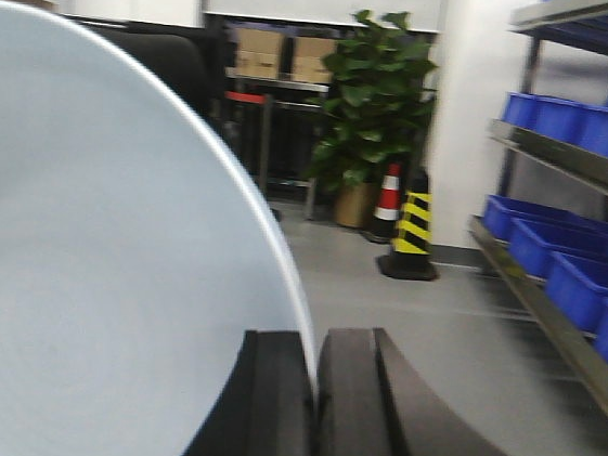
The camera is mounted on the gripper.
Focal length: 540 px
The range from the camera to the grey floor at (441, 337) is 224.5 cm.
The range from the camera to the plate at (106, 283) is 15.3 cm.
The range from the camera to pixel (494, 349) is 217.4 cm.
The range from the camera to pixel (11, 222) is 16.1 cm.
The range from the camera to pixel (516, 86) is 272.2 cm.
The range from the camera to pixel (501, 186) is 277.7 cm.
